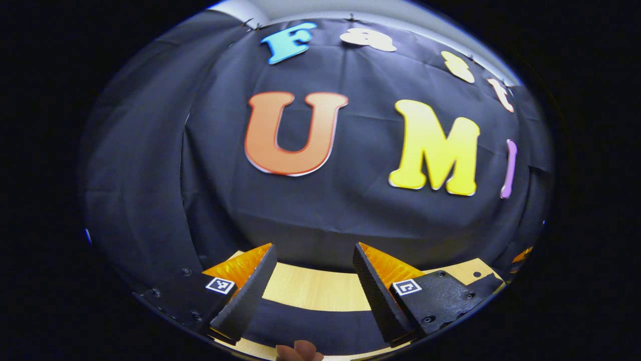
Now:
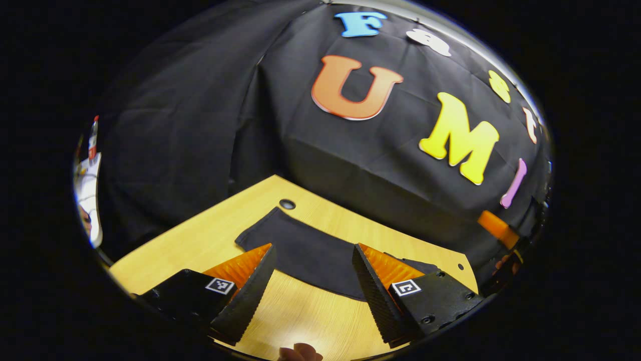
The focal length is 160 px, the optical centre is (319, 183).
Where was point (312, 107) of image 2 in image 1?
[251, 170]
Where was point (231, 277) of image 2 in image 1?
on the gripper
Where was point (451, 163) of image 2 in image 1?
[435, 187]
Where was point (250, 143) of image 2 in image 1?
[204, 218]
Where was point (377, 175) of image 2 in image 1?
[349, 232]
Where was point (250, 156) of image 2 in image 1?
[209, 232]
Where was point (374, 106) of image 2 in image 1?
[321, 149]
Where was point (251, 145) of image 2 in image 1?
[206, 220]
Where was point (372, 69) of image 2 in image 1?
[308, 98]
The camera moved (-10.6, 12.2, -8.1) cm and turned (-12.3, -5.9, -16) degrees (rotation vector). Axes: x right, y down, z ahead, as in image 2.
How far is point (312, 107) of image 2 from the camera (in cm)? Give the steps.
Same point in image 1: (251, 170)
Lens distortion: too large to triangulate
Depth ≈ 52.3 cm
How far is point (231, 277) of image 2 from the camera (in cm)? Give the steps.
Same point in image 1: it moves with the camera, so can't triangulate
Depth ≈ 7.5 cm
